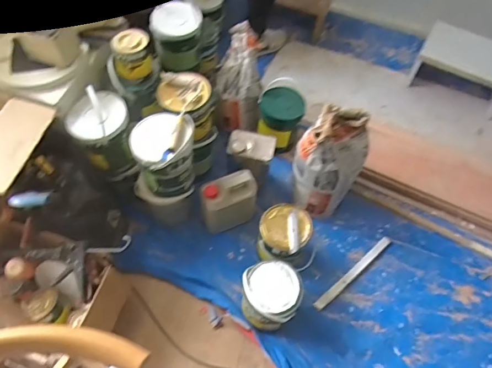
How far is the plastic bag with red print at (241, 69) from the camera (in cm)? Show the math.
Opposite edges: (241, 22), (235, 129)
Physical size ≈ 40.2 cm
Apparent size = √((241 - 235)² + (129 - 22)²) = 107 px
Focal length ≈ 420 px
Depth = focal length · physical size / apparent size = 420 · 40.2 / 107 = 157.8 cm
